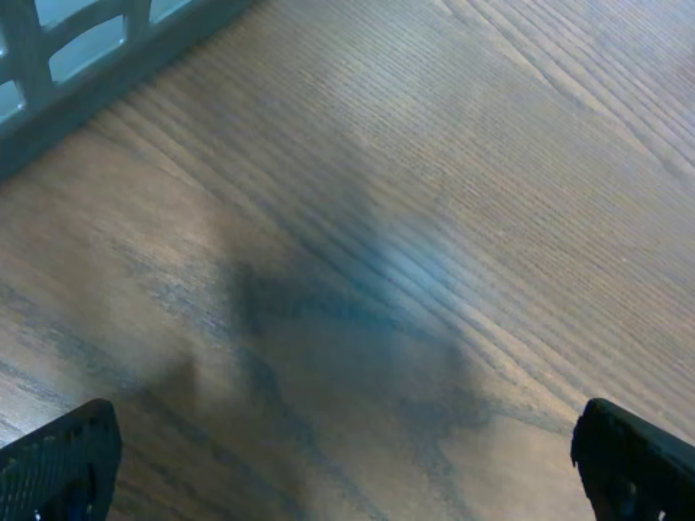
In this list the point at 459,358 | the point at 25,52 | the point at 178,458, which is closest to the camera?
the point at 25,52

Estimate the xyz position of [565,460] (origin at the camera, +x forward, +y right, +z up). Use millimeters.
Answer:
(195, 91, -84)

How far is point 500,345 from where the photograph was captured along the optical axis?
0.202 metres

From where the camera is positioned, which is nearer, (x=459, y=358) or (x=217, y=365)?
(x=217, y=365)

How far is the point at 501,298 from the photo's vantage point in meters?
0.210

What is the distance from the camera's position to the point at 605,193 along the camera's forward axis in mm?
259

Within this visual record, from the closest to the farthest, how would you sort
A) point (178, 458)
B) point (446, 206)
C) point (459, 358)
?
point (178, 458)
point (459, 358)
point (446, 206)

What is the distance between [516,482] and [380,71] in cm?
19.1

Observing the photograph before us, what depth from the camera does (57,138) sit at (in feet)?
0.527

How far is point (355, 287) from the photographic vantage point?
0.186 m

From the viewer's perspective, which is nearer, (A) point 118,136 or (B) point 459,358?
(A) point 118,136

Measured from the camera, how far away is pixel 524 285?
0.712ft

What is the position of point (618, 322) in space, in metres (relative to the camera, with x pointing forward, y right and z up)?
(0.231, 0.134, -0.030)

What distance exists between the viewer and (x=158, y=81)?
0.603ft

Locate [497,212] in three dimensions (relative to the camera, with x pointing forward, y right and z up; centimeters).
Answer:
(22.5, 7.2, 2.3)

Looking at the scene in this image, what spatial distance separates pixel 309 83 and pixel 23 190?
120 mm

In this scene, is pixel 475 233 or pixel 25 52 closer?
pixel 25 52

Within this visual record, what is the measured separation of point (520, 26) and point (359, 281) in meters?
0.201

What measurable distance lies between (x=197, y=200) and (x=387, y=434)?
111mm

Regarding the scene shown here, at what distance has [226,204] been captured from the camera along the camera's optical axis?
0.178m

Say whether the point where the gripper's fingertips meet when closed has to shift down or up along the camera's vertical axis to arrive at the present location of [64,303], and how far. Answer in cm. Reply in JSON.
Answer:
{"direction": "up", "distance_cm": 2.0}

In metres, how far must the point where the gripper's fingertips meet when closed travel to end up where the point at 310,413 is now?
0.073

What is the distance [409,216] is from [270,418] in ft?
0.334

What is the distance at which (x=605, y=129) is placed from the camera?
277 mm

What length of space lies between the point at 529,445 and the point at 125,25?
0.698 feet

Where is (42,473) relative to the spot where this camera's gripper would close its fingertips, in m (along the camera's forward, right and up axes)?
(-0.022, -0.047, 0.000)

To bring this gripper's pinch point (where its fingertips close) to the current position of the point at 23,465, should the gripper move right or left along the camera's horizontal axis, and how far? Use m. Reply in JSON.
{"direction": "left", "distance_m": 0.047}
